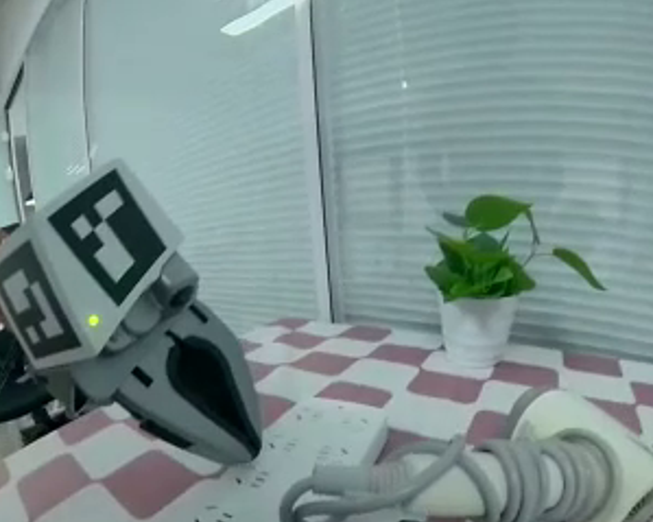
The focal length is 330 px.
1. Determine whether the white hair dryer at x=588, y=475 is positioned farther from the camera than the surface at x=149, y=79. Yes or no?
no
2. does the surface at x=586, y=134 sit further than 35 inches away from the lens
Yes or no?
no
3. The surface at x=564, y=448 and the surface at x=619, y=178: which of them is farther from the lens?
the surface at x=619, y=178
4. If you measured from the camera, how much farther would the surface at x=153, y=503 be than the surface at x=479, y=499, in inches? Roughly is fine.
approx. 3 inches
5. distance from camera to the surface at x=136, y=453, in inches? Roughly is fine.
approx. 11 inches
